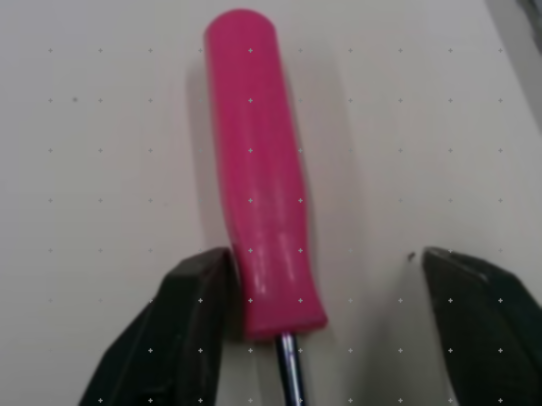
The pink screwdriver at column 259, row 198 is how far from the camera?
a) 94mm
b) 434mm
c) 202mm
a)
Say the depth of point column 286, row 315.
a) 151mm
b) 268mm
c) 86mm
c)
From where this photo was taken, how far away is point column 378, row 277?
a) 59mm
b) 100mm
b)
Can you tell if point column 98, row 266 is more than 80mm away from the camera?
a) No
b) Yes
b)
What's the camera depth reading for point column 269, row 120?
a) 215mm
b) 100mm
b)
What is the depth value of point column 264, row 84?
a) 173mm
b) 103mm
b)
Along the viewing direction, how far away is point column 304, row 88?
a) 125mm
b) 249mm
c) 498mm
a)
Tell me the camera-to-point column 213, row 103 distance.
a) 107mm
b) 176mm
a)
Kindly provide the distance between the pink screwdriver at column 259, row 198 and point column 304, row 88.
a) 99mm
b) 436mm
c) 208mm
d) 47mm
d)
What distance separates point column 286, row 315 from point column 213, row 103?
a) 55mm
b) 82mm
a)
